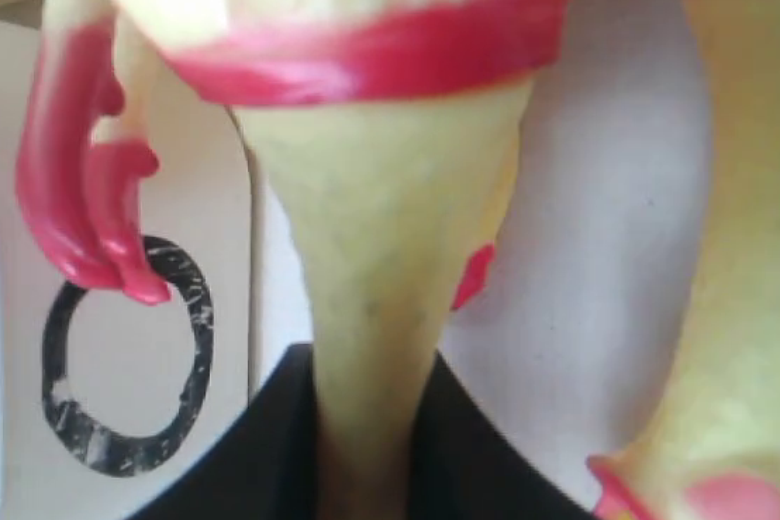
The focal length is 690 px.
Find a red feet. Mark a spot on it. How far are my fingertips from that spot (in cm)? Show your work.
Where the fingertips would meet: at (367, 392), depth ≈ 12.0 cm
Red feet: at (82, 224), depth ≈ 12.7 cm
Ahead = object depth − fingertip depth = 12.7 − 12.0 = 0.7 cm
Right of the fingertips ≈ -5.2 cm
Down from the fingertips ≈ -2.9 cm
Distance = √(ahead² + right² + down²) = √(0.7² + (-5.2)² + (-2.9)²) = 6.0 cm
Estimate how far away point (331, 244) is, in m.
0.082
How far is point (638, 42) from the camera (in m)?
0.168
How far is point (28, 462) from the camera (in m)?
0.164
